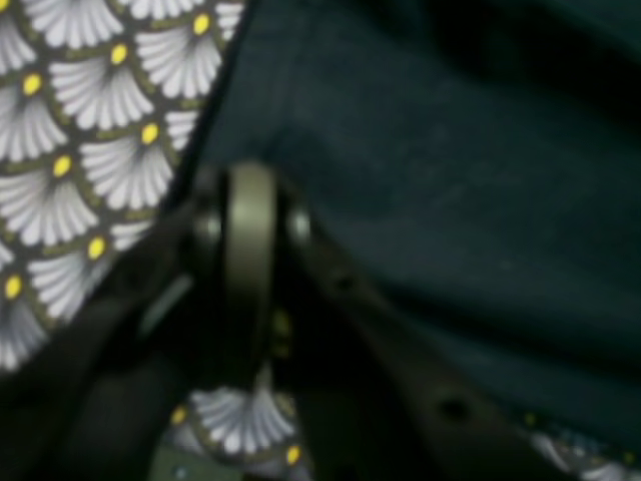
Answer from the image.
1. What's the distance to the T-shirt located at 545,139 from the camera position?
It's roughly 20.4 cm from the lens.
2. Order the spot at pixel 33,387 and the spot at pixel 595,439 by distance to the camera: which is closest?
The spot at pixel 33,387.
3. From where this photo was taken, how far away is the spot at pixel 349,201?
It's 18.0 cm away.
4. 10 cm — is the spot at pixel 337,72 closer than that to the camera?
no
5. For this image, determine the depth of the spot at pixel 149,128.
16.3 cm.
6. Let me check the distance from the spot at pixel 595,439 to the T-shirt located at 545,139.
Looks like 10.6 cm.
